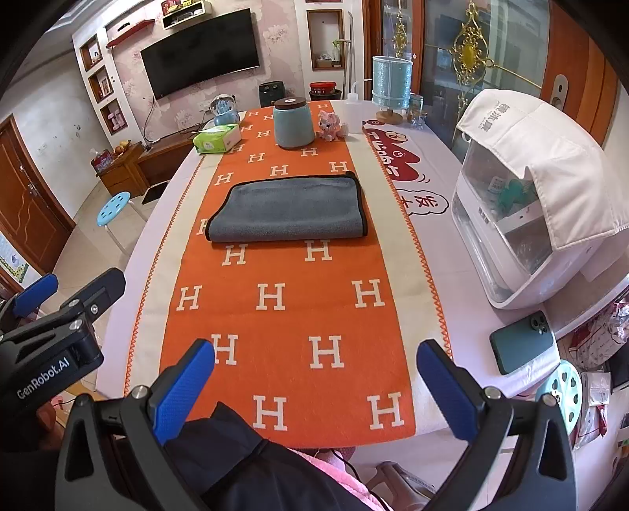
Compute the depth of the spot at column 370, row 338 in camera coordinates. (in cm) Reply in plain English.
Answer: In camera coordinates, the spot at column 370, row 338 has a depth of 32.1 centimetres.
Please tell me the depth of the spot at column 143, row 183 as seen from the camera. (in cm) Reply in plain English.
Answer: The spot at column 143, row 183 sits 196.8 centimetres from the camera.
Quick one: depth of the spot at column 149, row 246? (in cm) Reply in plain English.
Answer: The depth of the spot at column 149, row 246 is 46.4 centimetres.
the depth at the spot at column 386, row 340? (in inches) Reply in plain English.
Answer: From where the picture was taken, the spot at column 386, row 340 is about 12.5 inches away.
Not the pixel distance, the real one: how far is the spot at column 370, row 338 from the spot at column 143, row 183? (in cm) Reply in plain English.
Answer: The spot at column 143, row 183 lies at a distance from the spot at column 370, row 338 of about 273.0 centimetres.
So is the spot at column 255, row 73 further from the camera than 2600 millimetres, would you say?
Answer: no
